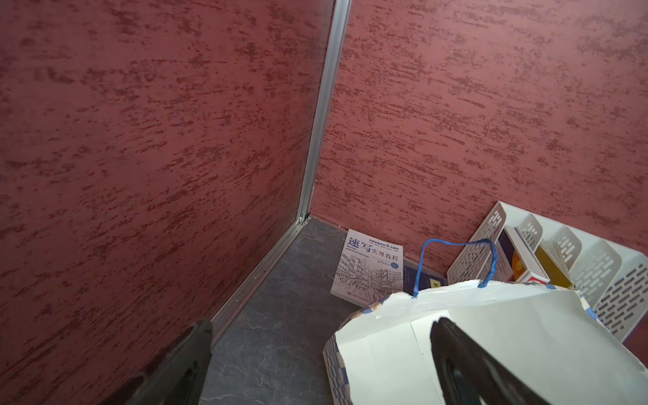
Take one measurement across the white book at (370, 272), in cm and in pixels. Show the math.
True span: about 19.1 cm
Edges: (338, 262), (402, 282)
Apparent span = sqrt((402 - 338)^2 + (282 - 262)^2) = 67 px
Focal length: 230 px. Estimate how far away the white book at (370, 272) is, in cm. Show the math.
Distance from the camera = focal length * true span / apparent span = 230 * 19.1 / 67 = 65.6 cm
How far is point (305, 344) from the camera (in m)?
0.483
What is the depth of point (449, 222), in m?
0.687
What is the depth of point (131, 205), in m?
0.255
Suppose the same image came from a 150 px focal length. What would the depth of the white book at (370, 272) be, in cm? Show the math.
Distance from the camera = focal length * true span / apparent span = 150 * 19.1 / 67 = 42.8 cm
